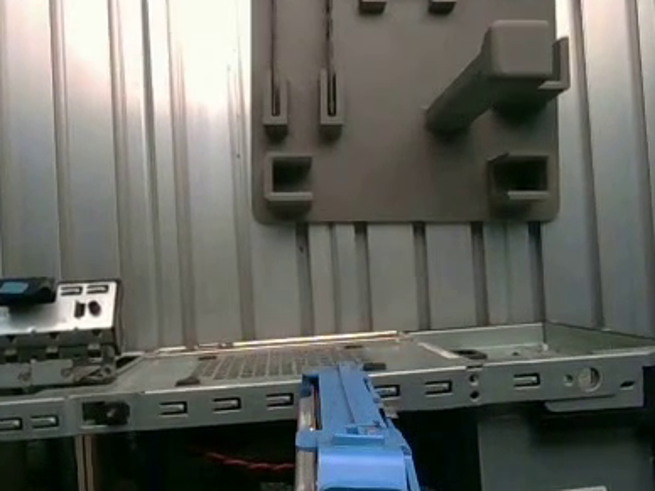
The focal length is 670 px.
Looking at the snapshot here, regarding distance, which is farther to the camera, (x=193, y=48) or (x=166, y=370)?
(x=193, y=48)

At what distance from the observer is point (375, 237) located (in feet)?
1.486

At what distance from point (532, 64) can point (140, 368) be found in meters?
0.248

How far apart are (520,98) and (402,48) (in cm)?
8.5

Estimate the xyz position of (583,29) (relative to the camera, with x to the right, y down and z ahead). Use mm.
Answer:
(177, -149, 472)

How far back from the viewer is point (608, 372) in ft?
0.938

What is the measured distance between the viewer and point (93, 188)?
0.443 meters

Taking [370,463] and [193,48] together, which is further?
[193,48]

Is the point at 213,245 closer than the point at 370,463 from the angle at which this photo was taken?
No

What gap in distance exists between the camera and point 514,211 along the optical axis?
456 millimetres

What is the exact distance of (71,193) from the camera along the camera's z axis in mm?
442

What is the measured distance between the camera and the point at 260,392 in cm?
27.5

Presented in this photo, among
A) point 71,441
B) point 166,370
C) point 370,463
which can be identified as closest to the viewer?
point 370,463

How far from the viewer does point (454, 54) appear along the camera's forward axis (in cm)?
45.7

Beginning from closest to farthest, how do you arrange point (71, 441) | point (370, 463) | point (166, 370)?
point (370, 463) → point (166, 370) → point (71, 441)

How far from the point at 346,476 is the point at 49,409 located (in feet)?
0.636

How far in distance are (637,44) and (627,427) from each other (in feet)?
0.963

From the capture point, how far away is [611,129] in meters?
0.469

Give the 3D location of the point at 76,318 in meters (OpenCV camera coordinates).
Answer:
(-0.119, 0.034, 0.310)

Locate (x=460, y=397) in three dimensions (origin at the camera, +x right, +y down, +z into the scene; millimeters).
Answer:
(55, 63, 280)

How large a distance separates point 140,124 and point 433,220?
20.7cm

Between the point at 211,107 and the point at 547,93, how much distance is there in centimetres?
21.9

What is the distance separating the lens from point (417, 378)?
279mm
